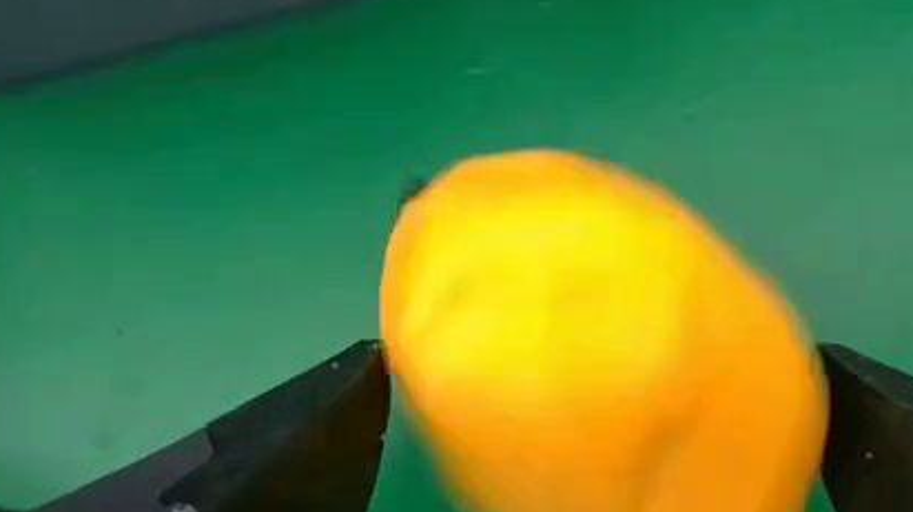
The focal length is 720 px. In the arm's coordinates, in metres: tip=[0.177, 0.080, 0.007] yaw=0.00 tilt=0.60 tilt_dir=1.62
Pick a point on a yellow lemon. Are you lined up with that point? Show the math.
Yellow lemon: pixel (603, 362)
Going straight down, the gripper lands at: (575, 373)
Error right in the image: about 0.002 m
Error up in the image: about 0.000 m
Image right, in the arm's axes = (cos(yaw), sin(yaw)) = (cos(0.00), sin(0.00)) = (1.000, 0.000)
Image up, in the arm's axes = (-sin(yaw), cos(yaw)) = (0.000, 1.000)
Move = error right * image right + error up * image up = 0.002 * (1.000, 0.000) + 0.000 * (0.000, 1.000) = (0.002, 0.000) m
Goal = tip + move = (0.177, 0.080) + (0.002, 0.000) = (0.179, 0.080) m
Distance to move = sqrt(0.002^2 + 0.000^2) = 0.002 m
Lined up (within 0.02 m)? 0.002 < 0.02, so yes
